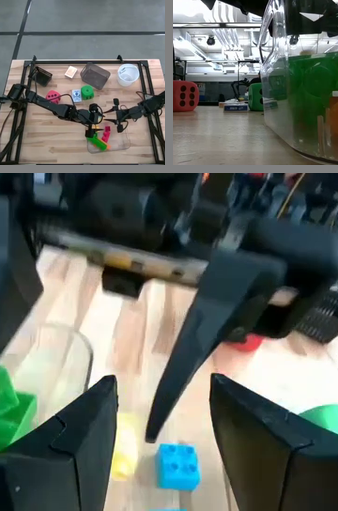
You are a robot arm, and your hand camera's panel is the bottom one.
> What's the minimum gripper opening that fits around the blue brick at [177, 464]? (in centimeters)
3.7
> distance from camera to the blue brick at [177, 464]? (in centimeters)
25.6
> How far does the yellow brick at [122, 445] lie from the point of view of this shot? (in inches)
11.2
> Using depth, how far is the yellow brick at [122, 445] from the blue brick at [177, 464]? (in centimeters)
5.5
